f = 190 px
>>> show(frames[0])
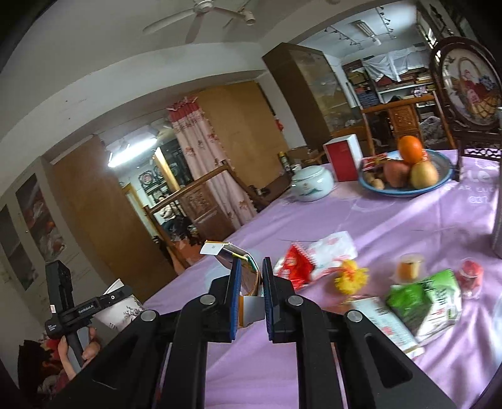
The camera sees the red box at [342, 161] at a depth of 1.9 feet.
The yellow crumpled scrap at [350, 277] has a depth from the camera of 0.8 feet.
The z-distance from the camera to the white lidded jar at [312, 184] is 1.8 feet.
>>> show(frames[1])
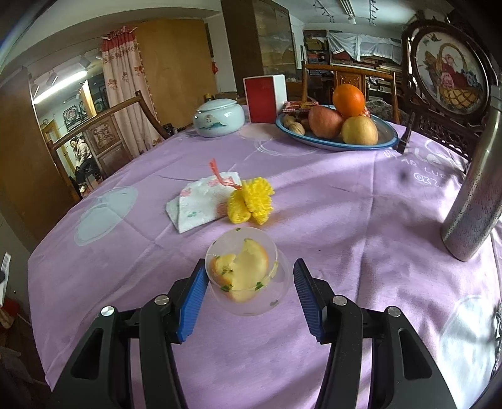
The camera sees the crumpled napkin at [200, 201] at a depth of 0.8 feet.
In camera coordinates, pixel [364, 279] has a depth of 0.5 feet.
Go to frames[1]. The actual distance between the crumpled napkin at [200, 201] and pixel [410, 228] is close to 0.9 feet.
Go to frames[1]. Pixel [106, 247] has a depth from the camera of 0.8 feet.
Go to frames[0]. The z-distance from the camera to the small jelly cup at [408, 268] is 0.5 feet.
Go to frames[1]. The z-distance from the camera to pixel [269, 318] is 0.5 feet.
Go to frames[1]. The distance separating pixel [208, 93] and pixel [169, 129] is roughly 2.8 feet.
